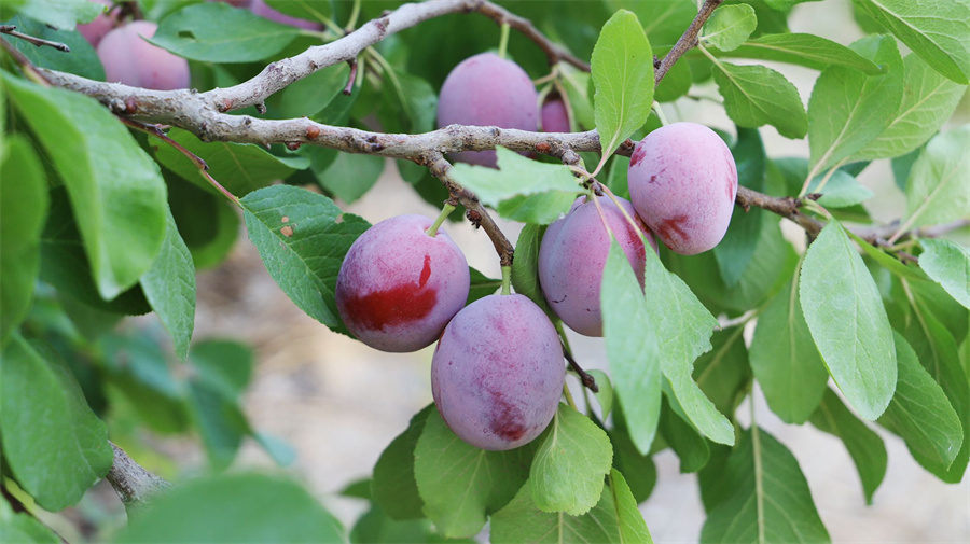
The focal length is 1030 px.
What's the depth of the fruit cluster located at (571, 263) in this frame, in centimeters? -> Roughly 32.9 cm.
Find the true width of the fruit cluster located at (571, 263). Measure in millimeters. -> That'd be about 89 mm.
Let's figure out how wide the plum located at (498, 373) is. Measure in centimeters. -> That'd be about 4.3 cm.
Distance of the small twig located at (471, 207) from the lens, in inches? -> Roughly 13.4 in from the viewpoint.
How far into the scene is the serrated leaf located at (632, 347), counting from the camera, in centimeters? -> Around 27.4 cm.
